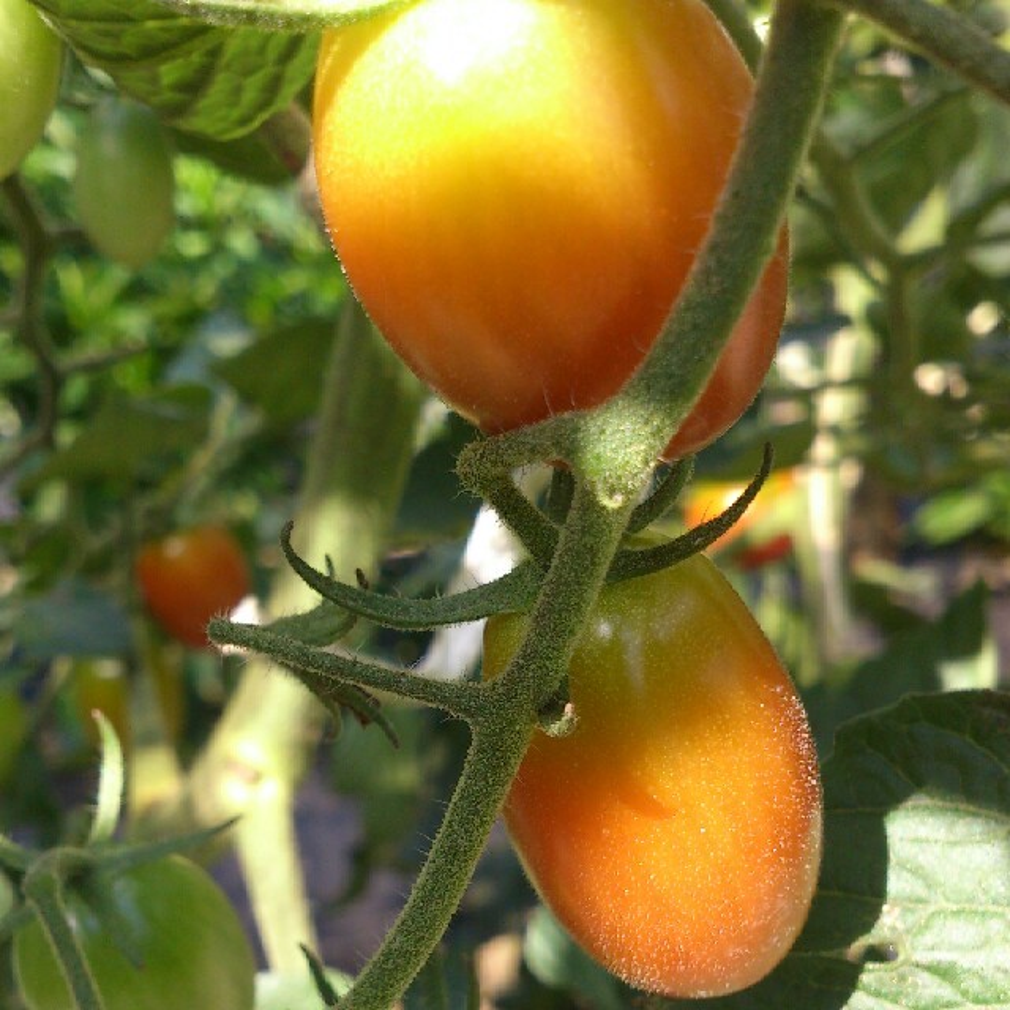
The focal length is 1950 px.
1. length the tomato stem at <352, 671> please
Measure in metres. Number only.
0.022
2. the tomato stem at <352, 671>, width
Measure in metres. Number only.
0.003
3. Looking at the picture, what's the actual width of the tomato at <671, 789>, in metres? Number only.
0.027
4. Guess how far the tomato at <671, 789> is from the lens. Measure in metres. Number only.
0.166
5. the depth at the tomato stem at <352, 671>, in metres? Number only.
0.154
